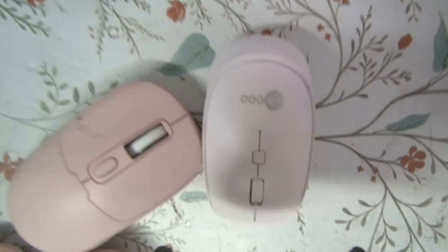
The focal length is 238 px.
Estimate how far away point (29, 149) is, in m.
0.142
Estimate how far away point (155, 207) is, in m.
0.122
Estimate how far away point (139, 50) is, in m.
0.140
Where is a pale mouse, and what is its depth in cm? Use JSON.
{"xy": [258, 128], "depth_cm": 11.7}
